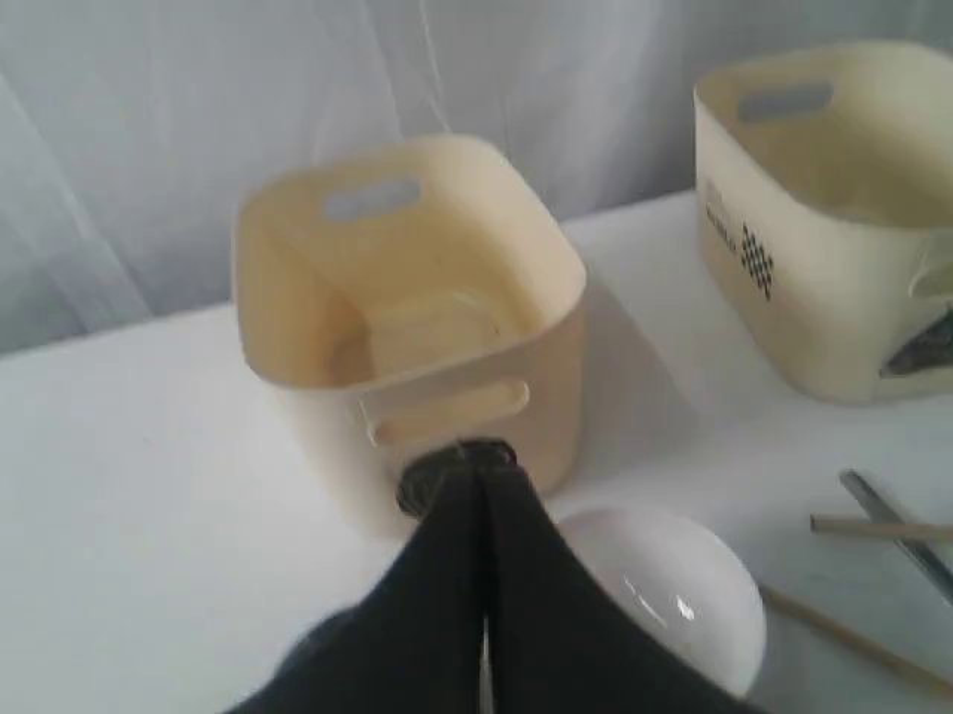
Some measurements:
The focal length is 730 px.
Q1. How much should the hand move in the plane normal to the approach direction to point right at the white bowl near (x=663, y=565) (inches)? Round it.
A1. right by 4 / down by 7

